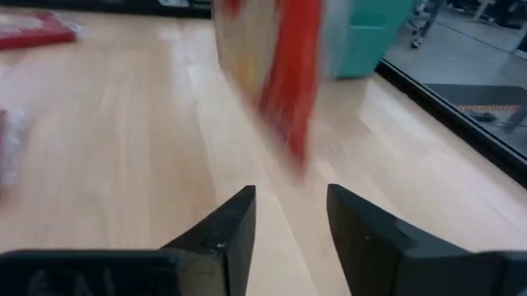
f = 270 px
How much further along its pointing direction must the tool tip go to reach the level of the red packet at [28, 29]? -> ~27.9 cm
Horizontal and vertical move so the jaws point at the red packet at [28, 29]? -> 31.9 cm left and 8.2 cm up
